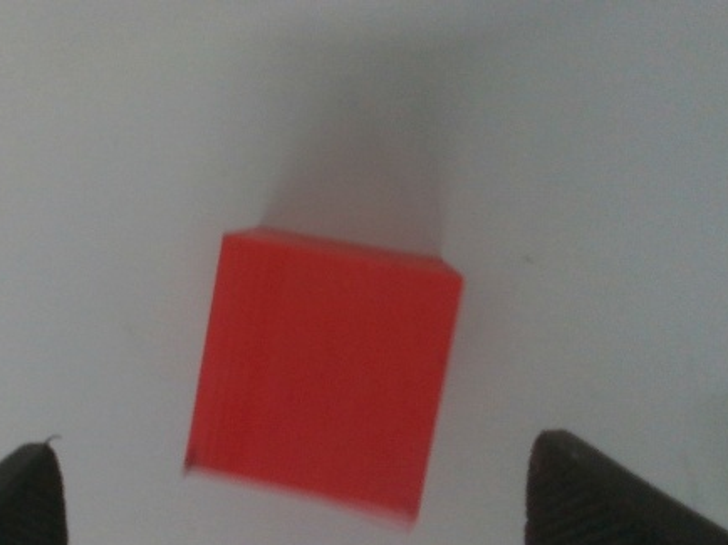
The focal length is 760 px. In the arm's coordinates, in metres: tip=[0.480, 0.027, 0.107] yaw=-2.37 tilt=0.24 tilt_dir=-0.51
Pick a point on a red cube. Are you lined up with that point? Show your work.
Red cube: at (332, 311)
Where the gripper would land: (301, 426)
Gap right in the picture ≈ 0.007 m
Gap up in the picture ≈ 0.024 m
Picture right, in the arm's axes = (cos(yaw), sin(yaw)) = (cos(-2.37), sin(-2.37)) = (-0.717, -0.697)
Picture up, in the arm's axes = (-sin(yaw), cos(yaw)) = (0.697, -0.717)
Move = gap right * picture right + gap up * picture up = 0.007 * (-0.717, -0.697) + 0.024 * (0.697, -0.717) = (0.012, -0.022) m
New position = tip + move = (0.480, 0.027) + (0.012, -0.022) = (0.492, 0.005) m
Distance to move = sqrt(0.012^2 + (-0.022)^2) = 0.025 m
Lined up (within 0.02 m)? 0.025 >= 0.02, so no
